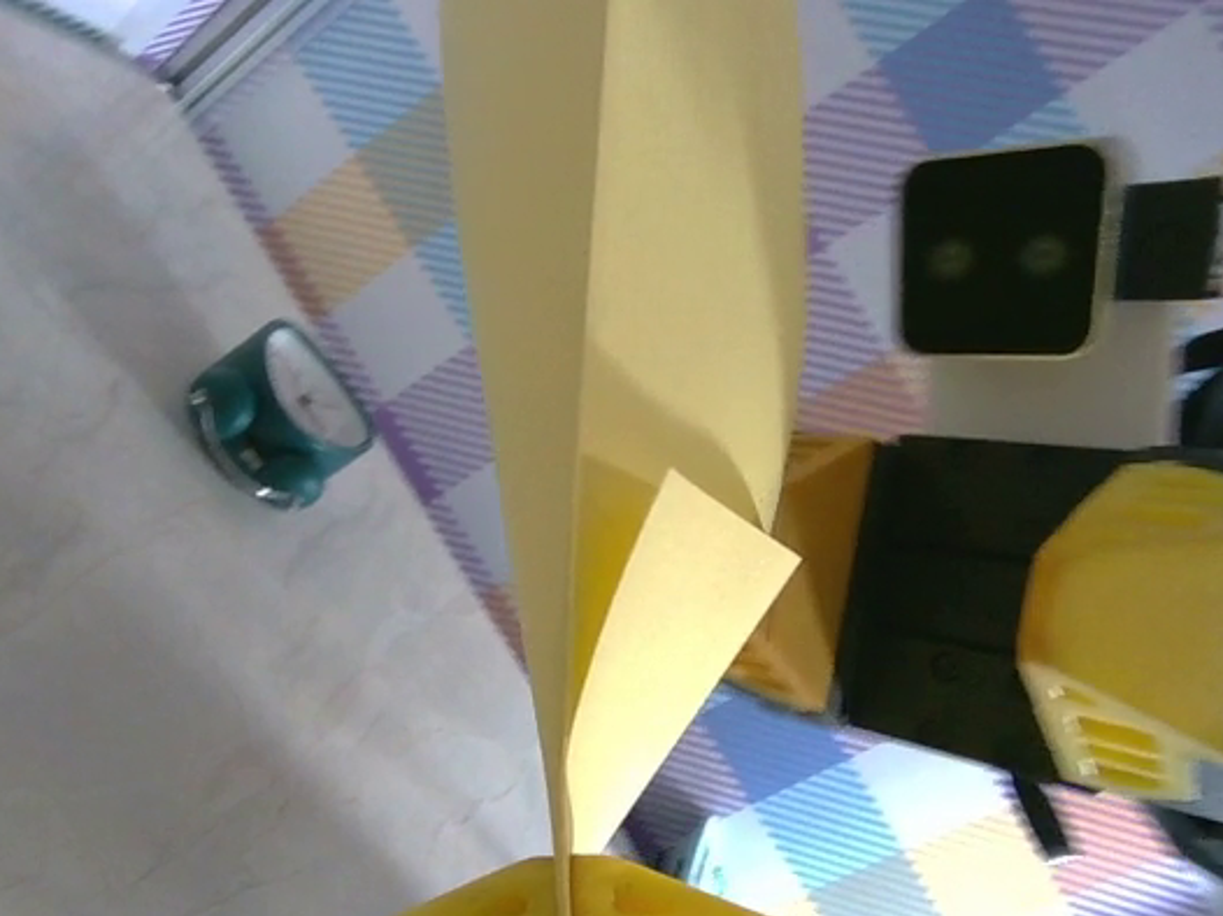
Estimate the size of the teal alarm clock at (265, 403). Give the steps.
True span ≈ 8.1 cm
Edge pixels: (227, 353), (324, 481)
Apparent span = √((324 - 227)² + (481 - 353)²) = 161 px
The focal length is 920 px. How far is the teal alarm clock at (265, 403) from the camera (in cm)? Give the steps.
Depth = focal length · true span / apparent span = 920 · 8.1 / 161 = 46.3 cm
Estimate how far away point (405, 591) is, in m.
0.590
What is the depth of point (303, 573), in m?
0.498
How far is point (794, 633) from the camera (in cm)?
17.5
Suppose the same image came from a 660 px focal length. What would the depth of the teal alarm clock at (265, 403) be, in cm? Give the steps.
Depth = focal length · true span / apparent span = 660 · 8.1 / 161 = 33.2 cm
